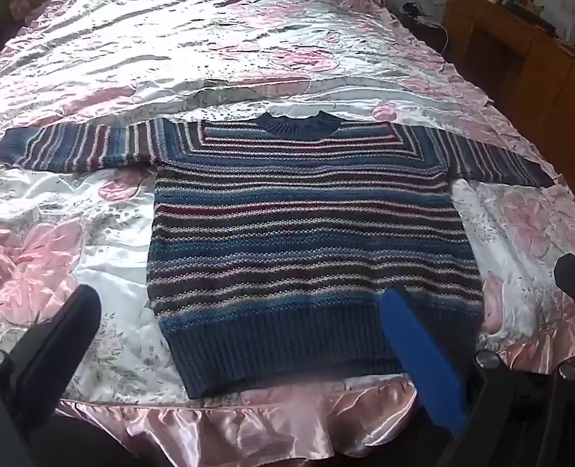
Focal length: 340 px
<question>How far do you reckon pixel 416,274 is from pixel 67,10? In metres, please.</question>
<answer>Just about 1.539 meters.</answer>
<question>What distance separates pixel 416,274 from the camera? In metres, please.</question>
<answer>Estimated at 0.471 meters.</answer>
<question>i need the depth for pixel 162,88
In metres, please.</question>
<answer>Depth: 0.731 meters.</answer>
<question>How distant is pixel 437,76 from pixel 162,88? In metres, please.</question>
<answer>Close to 0.889 meters.</answer>
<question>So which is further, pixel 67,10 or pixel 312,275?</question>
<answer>Pixel 67,10 lies farther out.</answer>
